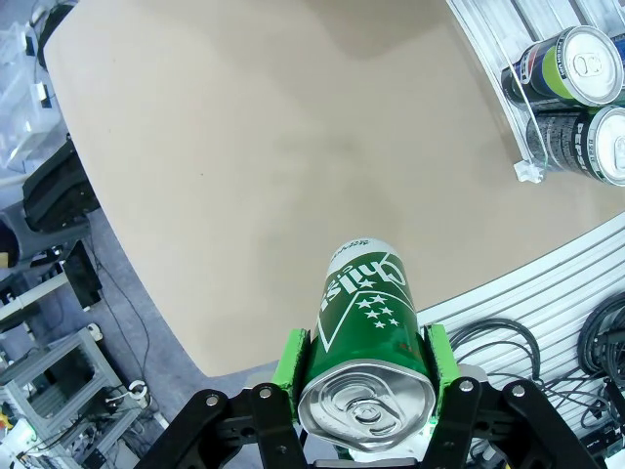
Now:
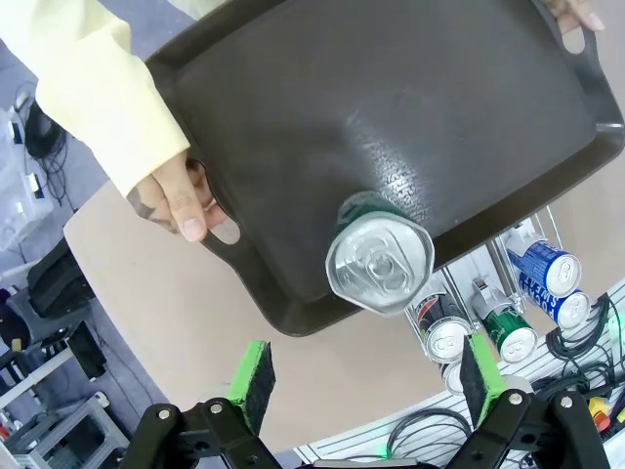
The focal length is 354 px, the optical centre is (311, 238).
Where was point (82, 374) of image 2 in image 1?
[76, 303]
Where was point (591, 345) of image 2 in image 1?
out of view
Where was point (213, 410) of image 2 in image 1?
on the gripper
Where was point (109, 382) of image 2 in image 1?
[104, 312]
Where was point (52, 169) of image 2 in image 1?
hidden
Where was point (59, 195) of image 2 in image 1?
hidden
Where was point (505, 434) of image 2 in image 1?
on the gripper
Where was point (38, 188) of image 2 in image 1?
[46, 97]
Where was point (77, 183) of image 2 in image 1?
hidden
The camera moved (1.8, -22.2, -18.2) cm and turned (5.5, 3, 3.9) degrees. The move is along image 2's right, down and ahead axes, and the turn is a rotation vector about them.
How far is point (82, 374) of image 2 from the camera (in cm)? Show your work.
Same point in image 1: (76, 303)
Lens distortion: too large to triangulate
Depth ≈ 183.7 cm
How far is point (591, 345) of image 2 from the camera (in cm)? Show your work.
Same point in image 1: out of view, so can't triangulate
Depth ≈ 60.5 cm
